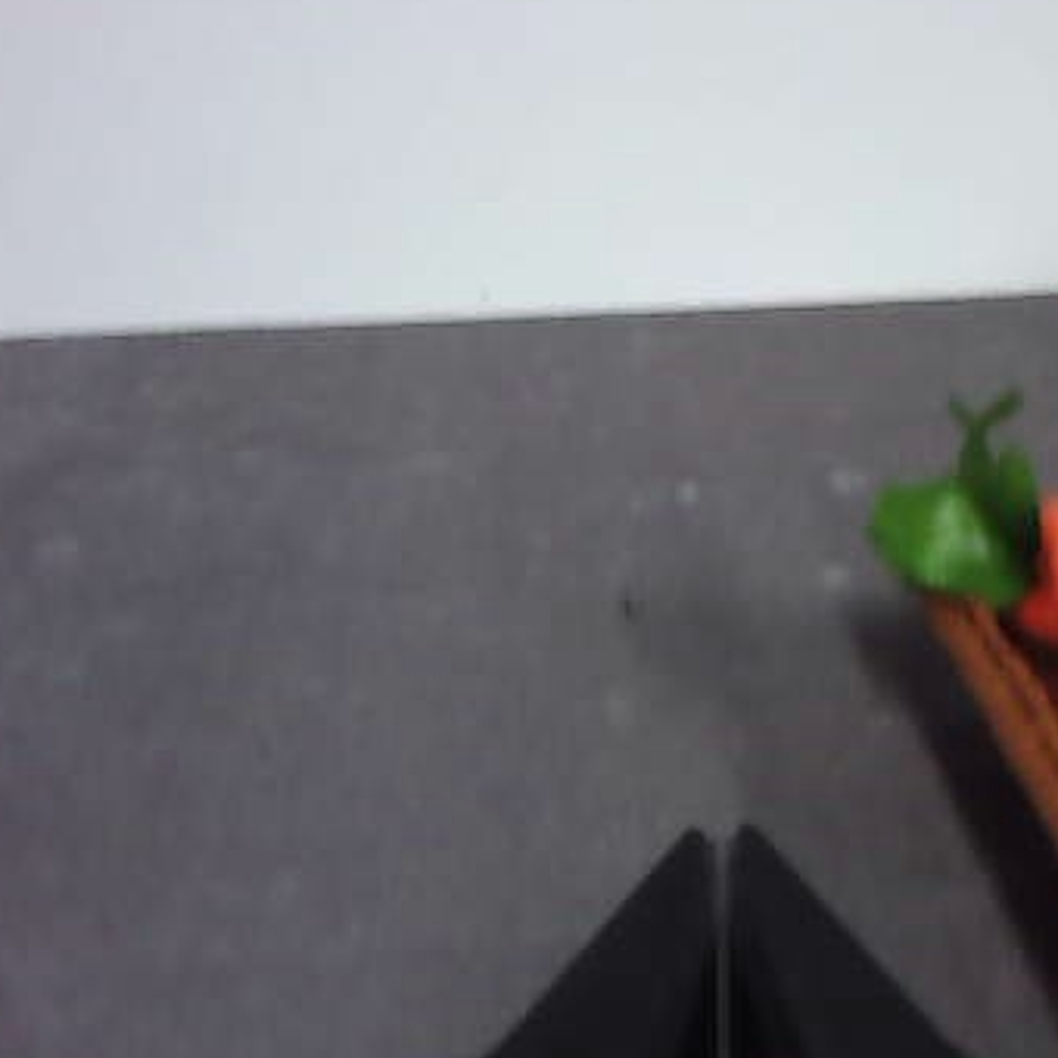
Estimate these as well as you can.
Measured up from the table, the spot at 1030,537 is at 0.072 m.
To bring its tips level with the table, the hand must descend 0.187 m.
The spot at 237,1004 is 0.000 m above the table.
